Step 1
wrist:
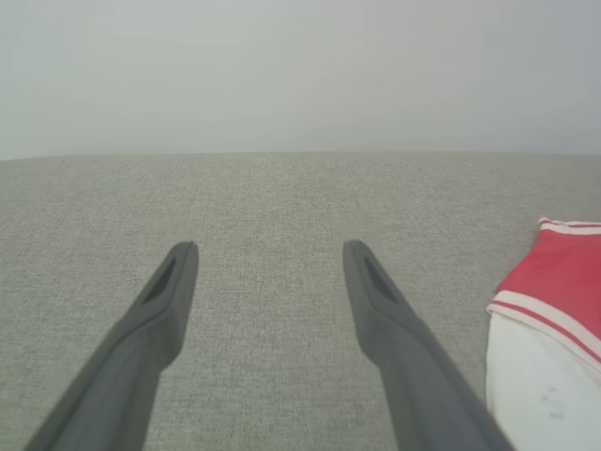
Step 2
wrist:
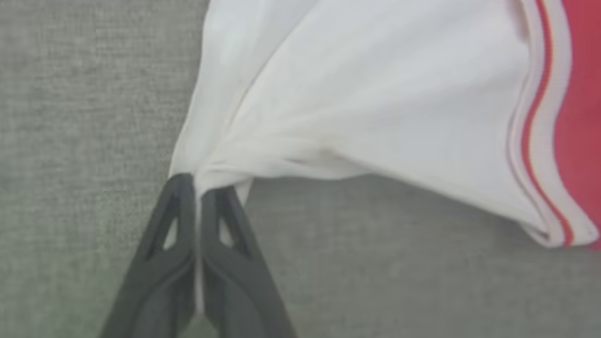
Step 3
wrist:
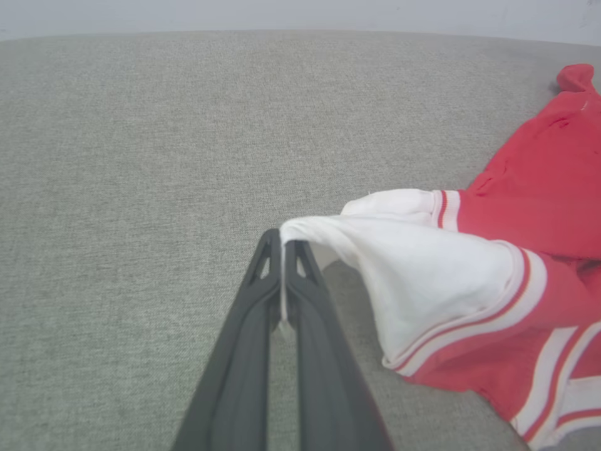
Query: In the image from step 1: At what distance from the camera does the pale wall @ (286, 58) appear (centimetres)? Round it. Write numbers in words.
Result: Fifty-one centimetres
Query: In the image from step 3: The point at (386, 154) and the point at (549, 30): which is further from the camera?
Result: The point at (549, 30)
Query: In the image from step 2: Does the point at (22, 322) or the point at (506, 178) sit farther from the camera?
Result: The point at (506, 178)
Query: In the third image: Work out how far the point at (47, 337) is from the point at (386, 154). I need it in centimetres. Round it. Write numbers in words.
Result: Twenty-three centimetres
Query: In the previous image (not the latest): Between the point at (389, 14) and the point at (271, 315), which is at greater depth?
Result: The point at (389, 14)
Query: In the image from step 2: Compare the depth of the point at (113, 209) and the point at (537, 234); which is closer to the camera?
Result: The point at (113, 209)
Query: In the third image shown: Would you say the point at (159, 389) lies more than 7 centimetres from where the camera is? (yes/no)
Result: Yes
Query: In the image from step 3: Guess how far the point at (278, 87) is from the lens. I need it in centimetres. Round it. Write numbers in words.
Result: Twenty-six centimetres
